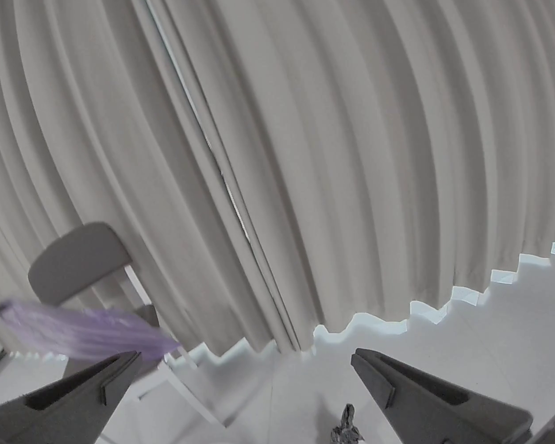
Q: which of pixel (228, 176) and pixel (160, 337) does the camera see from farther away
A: pixel (228, 176)
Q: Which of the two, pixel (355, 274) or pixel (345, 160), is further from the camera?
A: pixel (355, 274)
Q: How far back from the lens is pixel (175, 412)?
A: approximately 0.700 m
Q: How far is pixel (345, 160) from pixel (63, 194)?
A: approximately 1.099 m
